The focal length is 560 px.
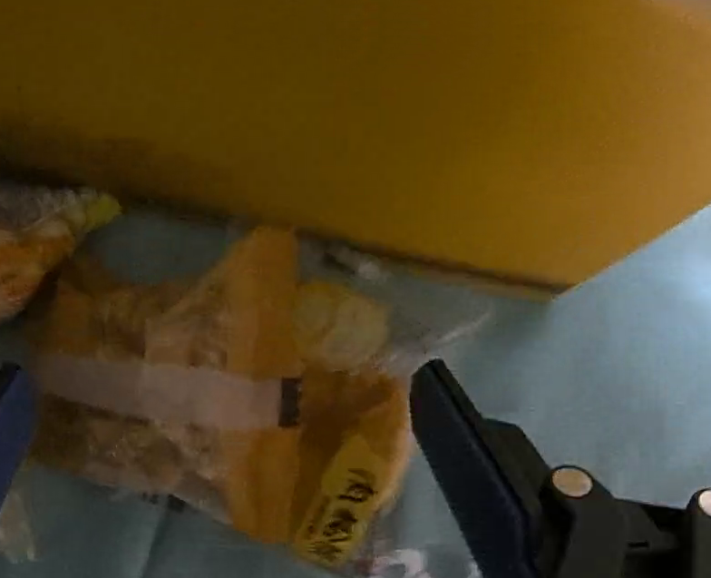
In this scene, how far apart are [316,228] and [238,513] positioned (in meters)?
0.076

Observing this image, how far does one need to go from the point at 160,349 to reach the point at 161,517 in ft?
0.214

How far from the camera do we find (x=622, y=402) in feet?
0.547

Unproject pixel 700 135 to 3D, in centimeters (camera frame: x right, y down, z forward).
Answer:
(6.0, -2.3, 7.9)

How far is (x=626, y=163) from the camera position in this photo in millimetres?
92

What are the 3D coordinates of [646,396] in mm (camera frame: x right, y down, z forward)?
(100, 38, 168)

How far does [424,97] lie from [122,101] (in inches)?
2.30

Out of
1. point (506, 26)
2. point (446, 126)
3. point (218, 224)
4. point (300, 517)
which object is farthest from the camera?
point (218, 224)

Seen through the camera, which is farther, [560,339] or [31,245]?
[560,339]

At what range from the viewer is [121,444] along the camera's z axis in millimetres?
104

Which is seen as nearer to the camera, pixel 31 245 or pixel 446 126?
pixel 446 126

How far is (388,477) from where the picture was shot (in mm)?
125

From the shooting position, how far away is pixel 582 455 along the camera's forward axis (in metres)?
0.160

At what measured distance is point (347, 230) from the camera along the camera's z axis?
14.3 cm

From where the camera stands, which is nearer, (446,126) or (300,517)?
(446,126)

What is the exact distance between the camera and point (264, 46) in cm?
7.8

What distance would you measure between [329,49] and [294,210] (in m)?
0.063

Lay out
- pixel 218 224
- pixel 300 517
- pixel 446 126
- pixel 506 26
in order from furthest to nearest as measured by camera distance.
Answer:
pixel 218 224 → pixel 300 517 → pixel 446 126 → pixel 506 26

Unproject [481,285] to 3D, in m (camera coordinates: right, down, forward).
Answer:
(0.038, 0.000, 0.166)

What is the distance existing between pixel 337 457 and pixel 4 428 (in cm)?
7.1

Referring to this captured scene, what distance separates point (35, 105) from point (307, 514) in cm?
11.1

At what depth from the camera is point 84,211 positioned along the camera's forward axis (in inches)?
5.50

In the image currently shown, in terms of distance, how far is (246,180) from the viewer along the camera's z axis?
0.407 ft
